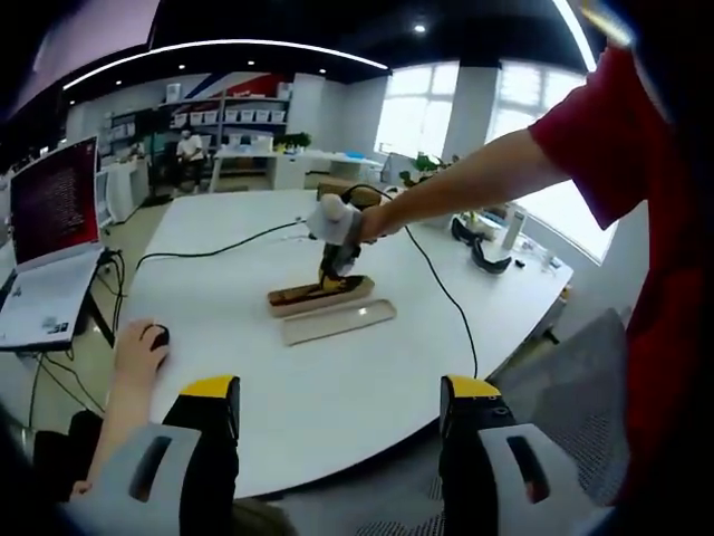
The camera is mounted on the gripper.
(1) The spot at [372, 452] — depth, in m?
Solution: 0.241 m
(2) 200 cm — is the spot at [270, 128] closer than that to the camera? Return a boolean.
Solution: False
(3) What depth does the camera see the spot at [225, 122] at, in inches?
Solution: 165.7 in
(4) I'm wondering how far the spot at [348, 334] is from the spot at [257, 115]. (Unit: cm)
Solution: 599.7 cm
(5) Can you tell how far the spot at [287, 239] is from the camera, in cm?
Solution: 70.0 cm
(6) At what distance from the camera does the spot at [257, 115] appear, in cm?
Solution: 446.4 cm
